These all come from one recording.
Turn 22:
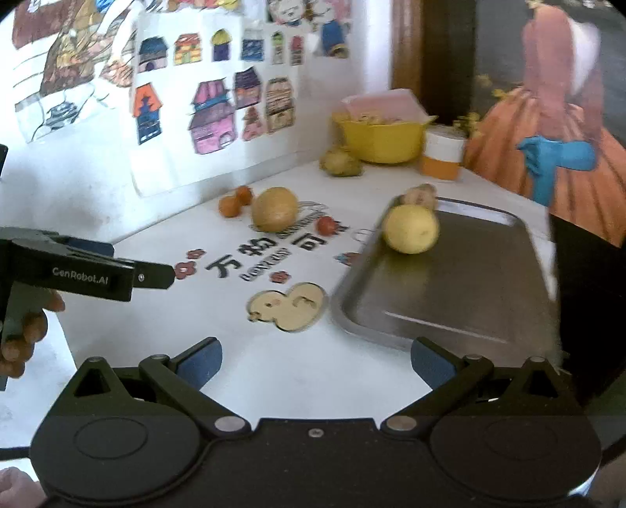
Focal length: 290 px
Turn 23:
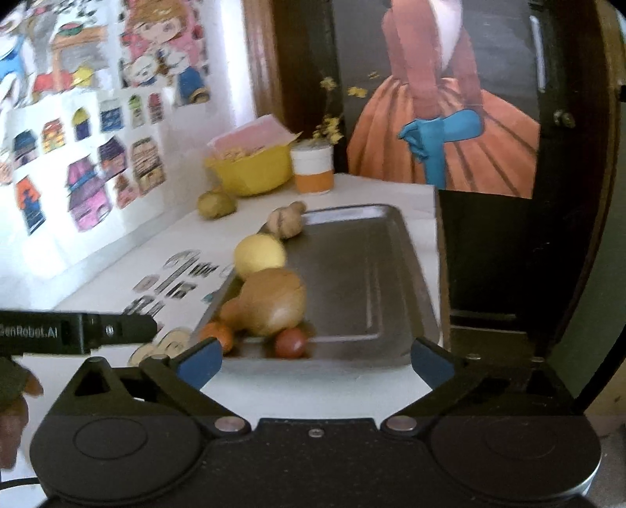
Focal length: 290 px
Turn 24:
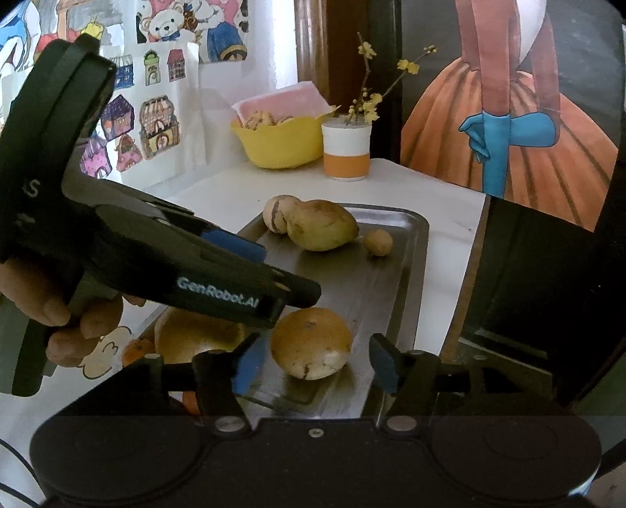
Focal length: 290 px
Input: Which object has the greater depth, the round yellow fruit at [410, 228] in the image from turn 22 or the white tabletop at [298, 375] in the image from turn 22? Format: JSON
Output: {"value": "round yellow fruit"}
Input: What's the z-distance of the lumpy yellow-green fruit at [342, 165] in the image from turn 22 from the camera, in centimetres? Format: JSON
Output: {"value_cm": 49.3}
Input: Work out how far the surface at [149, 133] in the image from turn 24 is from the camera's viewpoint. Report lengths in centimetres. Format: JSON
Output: {"value_cm": 39.0}
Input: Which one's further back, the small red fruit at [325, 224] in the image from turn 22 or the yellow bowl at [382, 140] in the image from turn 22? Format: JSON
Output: {"value": "yellow bowl"}
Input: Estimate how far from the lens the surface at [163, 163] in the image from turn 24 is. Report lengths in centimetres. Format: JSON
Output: {"value_cm": 43.6}
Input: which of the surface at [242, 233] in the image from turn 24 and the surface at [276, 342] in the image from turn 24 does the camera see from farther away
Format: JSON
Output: {"value": "surface at [242, 233] in the image from turn 24"}
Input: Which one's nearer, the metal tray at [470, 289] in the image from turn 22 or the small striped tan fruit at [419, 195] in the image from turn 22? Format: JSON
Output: {"value": "metal tray"}
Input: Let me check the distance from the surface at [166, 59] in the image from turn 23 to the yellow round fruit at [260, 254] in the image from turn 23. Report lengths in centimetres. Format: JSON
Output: {"value_cm": 50.5}
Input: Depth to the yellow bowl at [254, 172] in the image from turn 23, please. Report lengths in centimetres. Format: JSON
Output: {"value_cm": 54.9}
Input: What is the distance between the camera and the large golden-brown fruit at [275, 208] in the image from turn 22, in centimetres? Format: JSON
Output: {"value_cm": 32.5}
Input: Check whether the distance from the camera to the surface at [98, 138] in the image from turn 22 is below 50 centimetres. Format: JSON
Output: {"value": true}
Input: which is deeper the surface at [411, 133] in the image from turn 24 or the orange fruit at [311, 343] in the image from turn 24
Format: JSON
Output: {"value": "surface at [411, 133] in the image from turn 24"}
